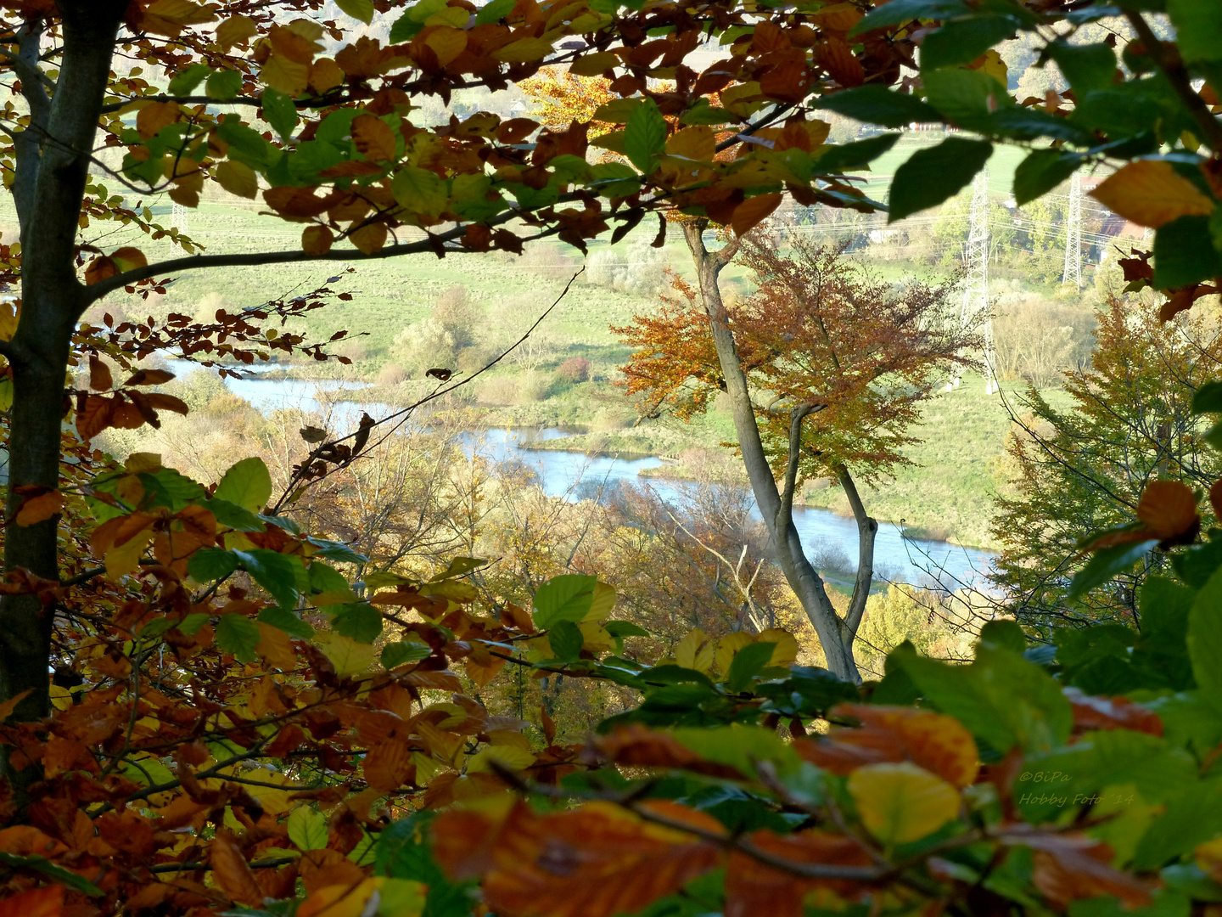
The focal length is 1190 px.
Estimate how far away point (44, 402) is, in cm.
81.3
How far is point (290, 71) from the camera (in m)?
0.80
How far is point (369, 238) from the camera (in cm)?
79.0
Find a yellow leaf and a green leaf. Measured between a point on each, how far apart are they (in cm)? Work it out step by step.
Yellow leaf: pixel (1151, 194), depth ~ 67.7 cm
Green leaf: pixel (879, 105), depth ~ 68.2 cm
Difference in the image plane ~ 16.3 cm
Depth difference = 68.2 - 67.7 = 0.5 cm
Distance = sqrt(difference in the image plane**2 + depth difference**2) = sqrt(16.3**2 + 0.5**2) = 16.3 cm
